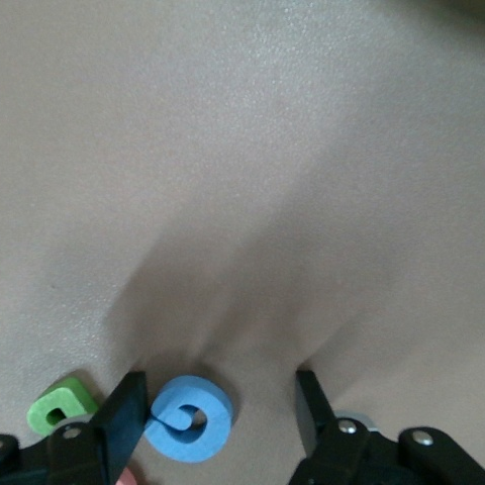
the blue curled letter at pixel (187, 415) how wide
31 millimeters

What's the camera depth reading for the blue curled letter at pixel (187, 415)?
144 millimeters

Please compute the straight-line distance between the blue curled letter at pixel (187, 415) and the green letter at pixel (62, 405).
47 millimeters

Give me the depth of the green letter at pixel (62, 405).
144 millimeters

